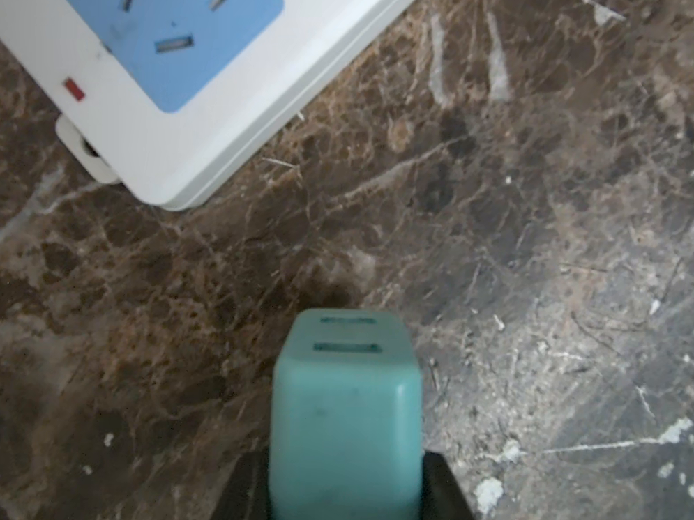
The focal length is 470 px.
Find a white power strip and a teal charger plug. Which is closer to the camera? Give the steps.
White power strip: at (188, 1), depth ≈ 9.8 cm
Teal charger plug: at (347, 401), depth ≈ 7.8 cm
Compare the depths: 7.8 < 9.8
Closer to the camera: teal charger plug
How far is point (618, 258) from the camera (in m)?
0.13
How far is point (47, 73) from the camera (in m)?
0.10
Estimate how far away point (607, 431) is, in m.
0.13
